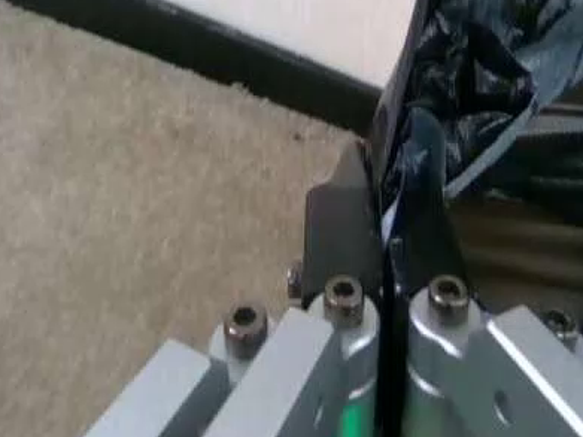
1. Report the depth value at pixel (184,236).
40.4 cm
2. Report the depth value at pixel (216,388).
8.1 cm
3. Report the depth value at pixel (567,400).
6.5 cm
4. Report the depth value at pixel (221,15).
47.0 cm
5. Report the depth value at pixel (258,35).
47.3 cm
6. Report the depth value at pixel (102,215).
39.7 cm
